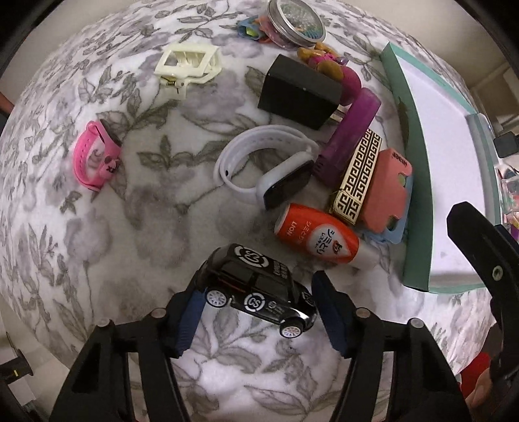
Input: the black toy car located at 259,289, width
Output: 0.032 m
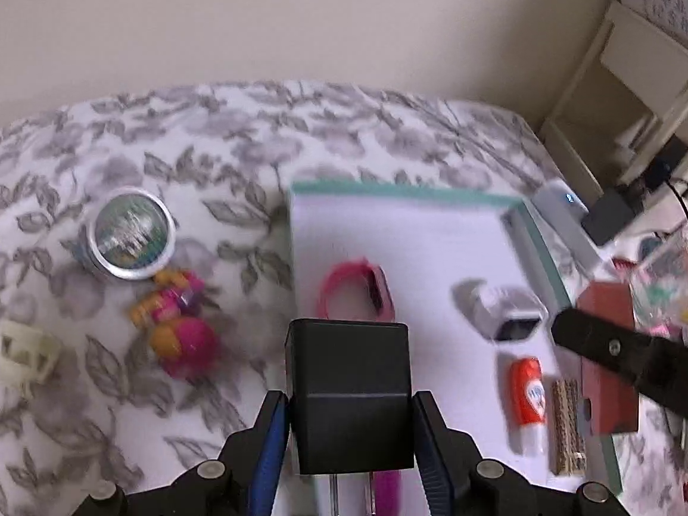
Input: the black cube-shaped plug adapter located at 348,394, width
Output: 0.038 m
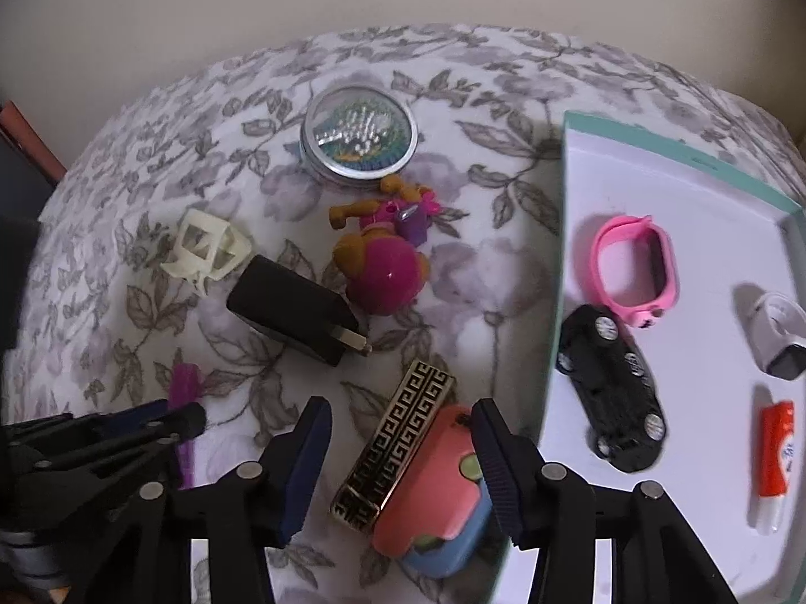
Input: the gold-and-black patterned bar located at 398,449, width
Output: 0.019 m
